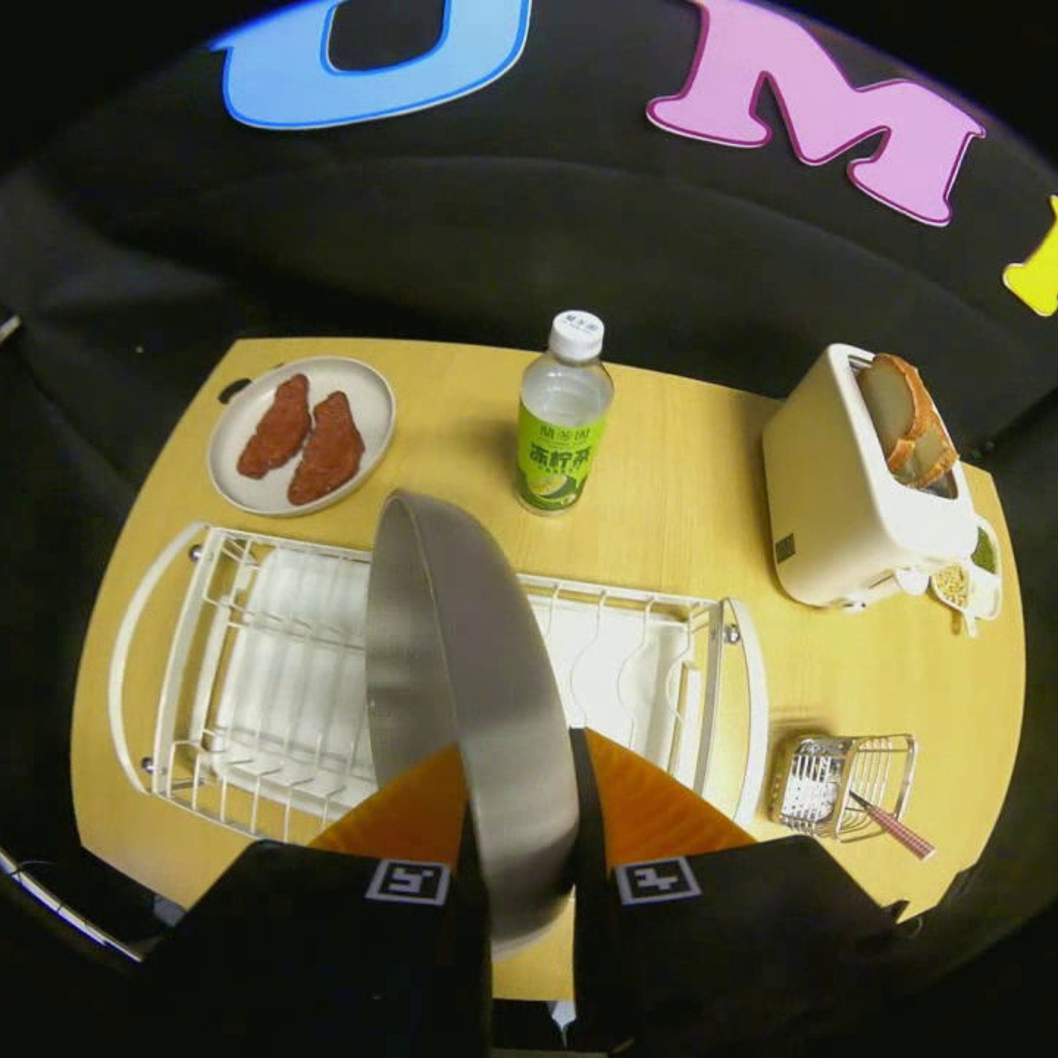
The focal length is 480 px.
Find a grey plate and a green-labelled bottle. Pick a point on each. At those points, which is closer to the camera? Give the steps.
Grey plate: at (468, 706), depth ≈ 9.2 cm
Green-labelled bottle: at (563, 419), depth ≈ 29.0 cm
Depths: 9.2 < 29.0
Answer: grey plate
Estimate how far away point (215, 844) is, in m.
0.277
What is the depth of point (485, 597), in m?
0.115
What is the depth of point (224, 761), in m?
0.304
